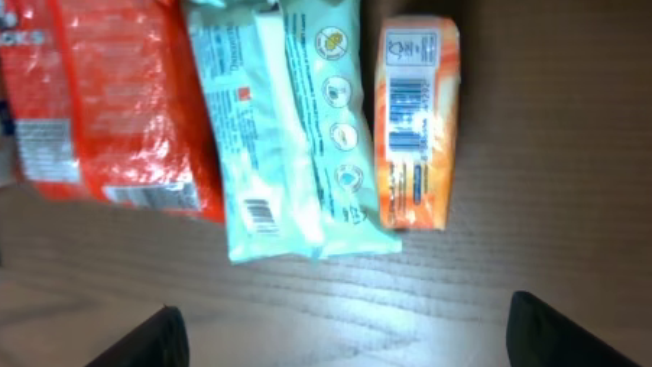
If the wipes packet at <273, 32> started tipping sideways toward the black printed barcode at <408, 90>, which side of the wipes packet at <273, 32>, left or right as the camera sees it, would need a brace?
Right.
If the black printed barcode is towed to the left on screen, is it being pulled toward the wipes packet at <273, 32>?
Yes.
